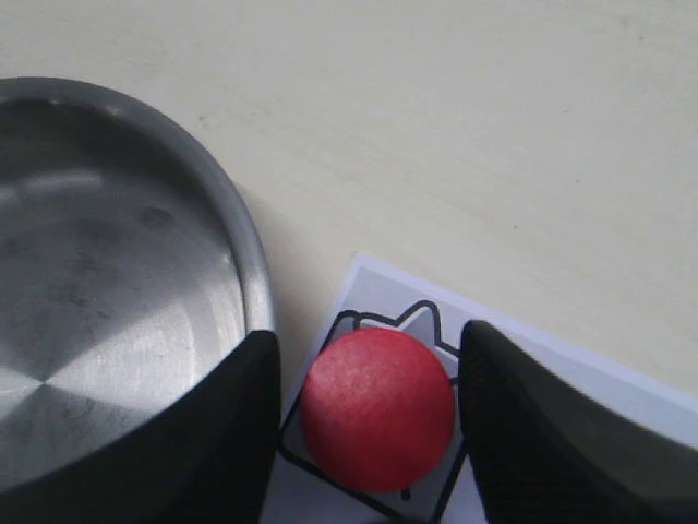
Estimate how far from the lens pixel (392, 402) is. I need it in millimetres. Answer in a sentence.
Pixel (392, 402) is at a depth of 112 millimetres.
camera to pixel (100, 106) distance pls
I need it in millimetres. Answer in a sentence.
Pixel (100, 106) appears at a camera distance of 165 millimetres.
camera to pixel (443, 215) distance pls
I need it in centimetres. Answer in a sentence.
The distance from the camera to pixel (443, 215) is 18 centimetres.
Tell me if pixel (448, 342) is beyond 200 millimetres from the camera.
nope
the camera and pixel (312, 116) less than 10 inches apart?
yep
